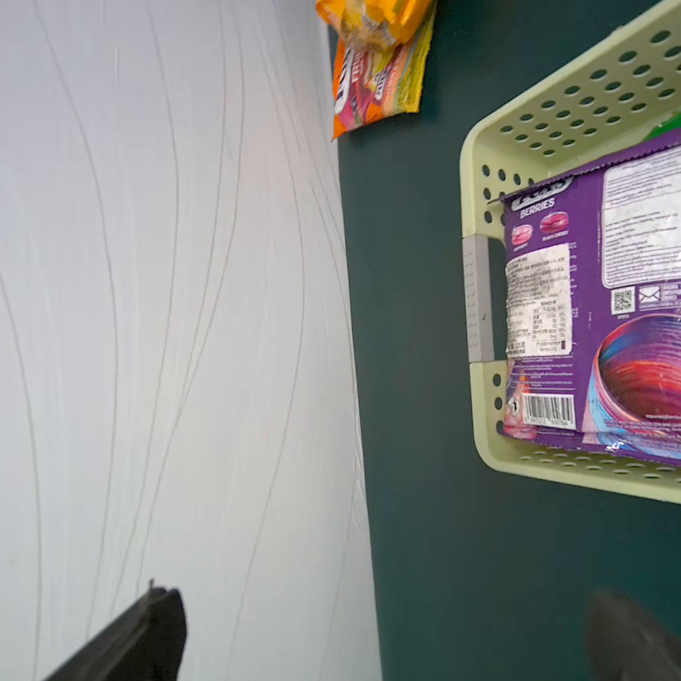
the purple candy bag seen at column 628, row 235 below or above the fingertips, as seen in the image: above
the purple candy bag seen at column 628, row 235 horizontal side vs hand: right
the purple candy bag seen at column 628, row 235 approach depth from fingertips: 6 inches
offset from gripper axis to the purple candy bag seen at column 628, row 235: 5 inches to the right, 2 inches up
